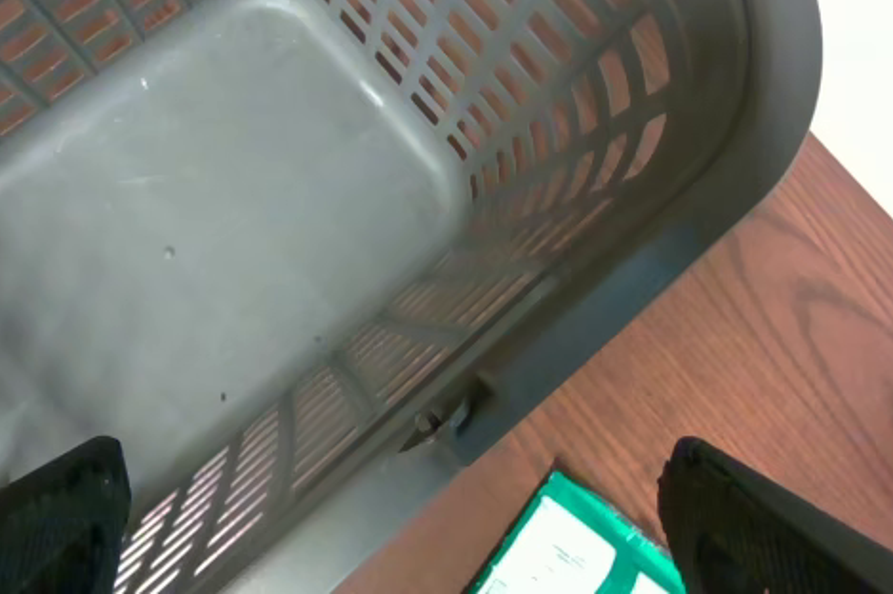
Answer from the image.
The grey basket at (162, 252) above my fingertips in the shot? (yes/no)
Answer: yes
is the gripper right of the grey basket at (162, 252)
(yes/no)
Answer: yes
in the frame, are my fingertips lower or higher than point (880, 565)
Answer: higher
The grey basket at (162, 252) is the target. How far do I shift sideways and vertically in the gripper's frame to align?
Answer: left by 0.150 m / down by 0.105 m
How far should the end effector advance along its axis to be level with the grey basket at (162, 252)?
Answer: 0.290 m
